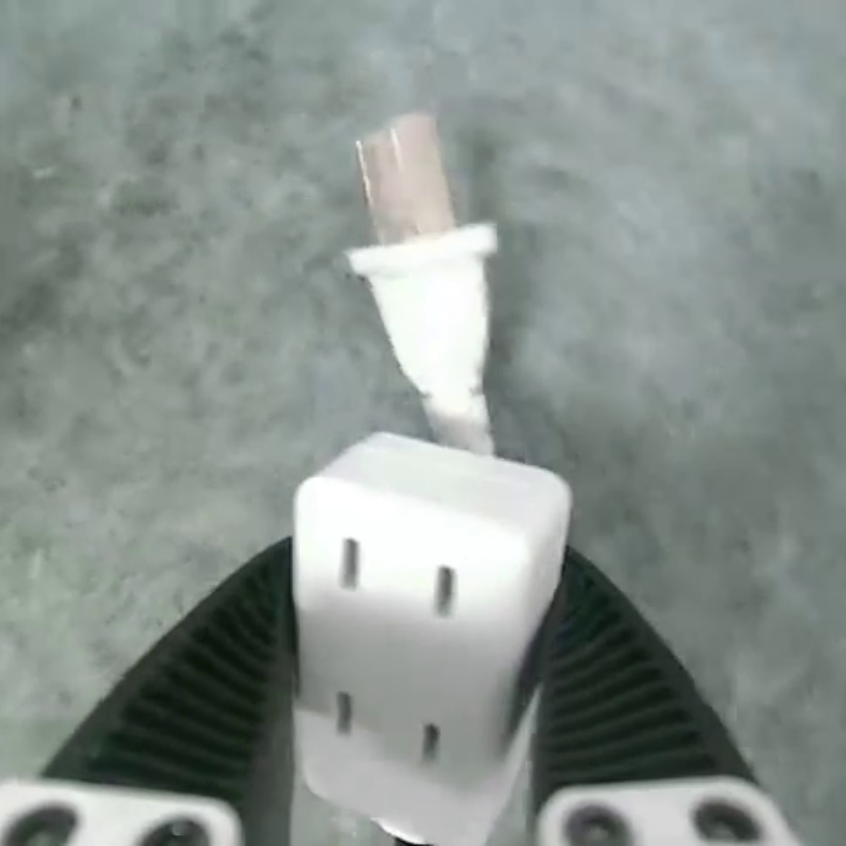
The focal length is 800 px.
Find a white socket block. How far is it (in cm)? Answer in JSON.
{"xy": [427, 568], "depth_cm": 9.8}
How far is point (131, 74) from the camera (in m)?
0.126
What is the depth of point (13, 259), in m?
0.128
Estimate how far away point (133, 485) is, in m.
0.134
